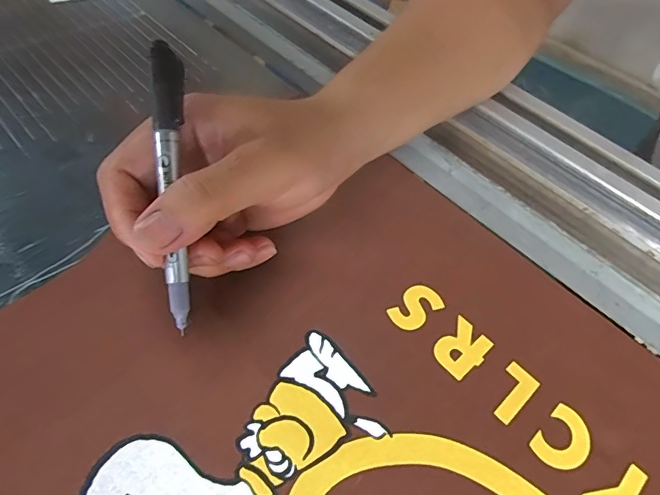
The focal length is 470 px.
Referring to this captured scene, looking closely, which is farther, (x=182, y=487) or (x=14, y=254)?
(x=14, y=254)

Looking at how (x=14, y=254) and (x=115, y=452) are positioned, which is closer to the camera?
(x=115, y=452)

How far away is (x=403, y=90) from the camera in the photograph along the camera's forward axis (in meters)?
0.284

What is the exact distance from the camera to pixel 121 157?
20.4 centimetres

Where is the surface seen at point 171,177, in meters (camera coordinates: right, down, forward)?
(-0.069, -0.031, 0.203)

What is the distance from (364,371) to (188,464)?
0.093 metres

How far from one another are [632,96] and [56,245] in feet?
3.500

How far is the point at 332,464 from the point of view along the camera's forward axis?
209 millimetres

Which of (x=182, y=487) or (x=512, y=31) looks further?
(x=512, y=31)

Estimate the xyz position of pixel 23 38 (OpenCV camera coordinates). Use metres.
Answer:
(-0.258, -0.176, 0.392)

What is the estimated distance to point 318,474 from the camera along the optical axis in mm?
206

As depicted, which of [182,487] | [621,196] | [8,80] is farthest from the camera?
[8,80]

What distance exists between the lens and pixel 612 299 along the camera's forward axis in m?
0.318

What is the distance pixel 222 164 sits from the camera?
0.195m

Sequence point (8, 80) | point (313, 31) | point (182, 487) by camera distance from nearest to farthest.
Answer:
point (182, 487) < point (8, 80) < point (313, 31)

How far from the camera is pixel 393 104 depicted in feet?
0.921

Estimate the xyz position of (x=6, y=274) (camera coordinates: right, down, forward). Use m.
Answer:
(-0.174, 0.014, 0.251)

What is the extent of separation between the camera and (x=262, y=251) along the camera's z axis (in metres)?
0.244

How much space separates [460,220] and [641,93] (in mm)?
862

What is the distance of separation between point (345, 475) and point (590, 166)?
25.7 centimetres

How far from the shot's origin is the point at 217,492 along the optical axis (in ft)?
0.644
